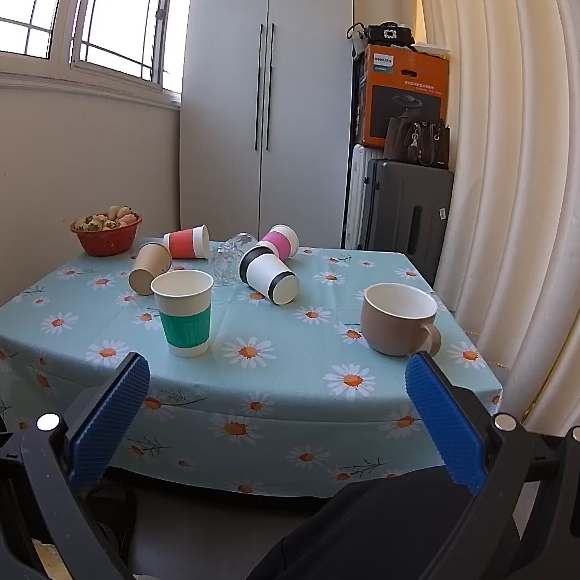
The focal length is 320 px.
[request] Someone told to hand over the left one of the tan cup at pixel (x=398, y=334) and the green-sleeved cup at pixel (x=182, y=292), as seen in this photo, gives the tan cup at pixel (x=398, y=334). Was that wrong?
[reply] Yes.
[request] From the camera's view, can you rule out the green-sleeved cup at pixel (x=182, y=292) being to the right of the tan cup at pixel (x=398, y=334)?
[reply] Yes.
